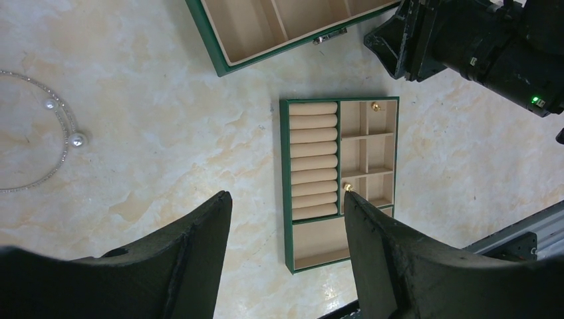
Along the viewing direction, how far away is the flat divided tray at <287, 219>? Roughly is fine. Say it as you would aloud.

Thirty-six centimetres.

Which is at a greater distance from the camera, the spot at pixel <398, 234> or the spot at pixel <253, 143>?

The spot at pixel <253, 143>.

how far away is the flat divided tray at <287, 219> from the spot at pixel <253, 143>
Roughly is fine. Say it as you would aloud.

Ten centimetres.

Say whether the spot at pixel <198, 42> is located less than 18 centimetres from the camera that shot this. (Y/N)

N.

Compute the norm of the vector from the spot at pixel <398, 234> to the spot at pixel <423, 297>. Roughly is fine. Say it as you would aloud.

Three centimetres.

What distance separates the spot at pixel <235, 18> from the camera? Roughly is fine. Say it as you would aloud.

Thirty centimetres.

